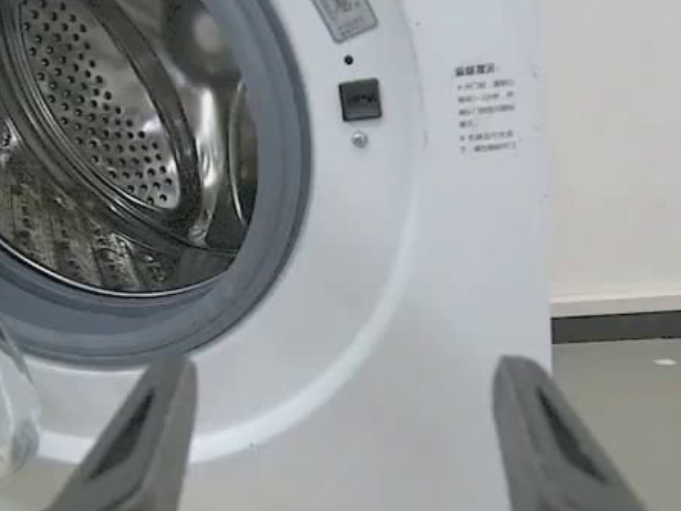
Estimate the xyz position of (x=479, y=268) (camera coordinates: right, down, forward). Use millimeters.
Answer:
(81, 8, 443)

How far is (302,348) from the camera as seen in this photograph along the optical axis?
1.667 feet

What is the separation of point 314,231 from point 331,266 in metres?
0.025

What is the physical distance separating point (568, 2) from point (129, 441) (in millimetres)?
867

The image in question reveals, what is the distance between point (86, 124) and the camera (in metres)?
0.885

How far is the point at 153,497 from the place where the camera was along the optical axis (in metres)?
0.086

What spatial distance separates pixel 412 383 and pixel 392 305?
0.189ft

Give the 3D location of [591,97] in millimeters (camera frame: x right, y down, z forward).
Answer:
(289, -181, 895)

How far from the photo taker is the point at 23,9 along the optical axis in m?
0.845

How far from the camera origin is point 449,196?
16.78 inches

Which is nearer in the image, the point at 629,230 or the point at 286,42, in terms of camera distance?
the point at 286,42

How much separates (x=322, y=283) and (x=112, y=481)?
40.1 centimetres

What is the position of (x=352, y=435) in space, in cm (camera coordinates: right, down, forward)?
(0.8, 12.5, 51.1)

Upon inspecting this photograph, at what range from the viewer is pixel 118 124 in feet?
2.875

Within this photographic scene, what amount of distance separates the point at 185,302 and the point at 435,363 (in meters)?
0.184

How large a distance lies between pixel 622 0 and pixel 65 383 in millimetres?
699

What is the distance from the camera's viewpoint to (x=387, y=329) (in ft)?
1.548

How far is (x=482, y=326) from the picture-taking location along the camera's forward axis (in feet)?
1.506

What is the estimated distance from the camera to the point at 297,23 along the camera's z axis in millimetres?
421

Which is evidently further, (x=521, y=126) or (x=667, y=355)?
(x=667, y=355)
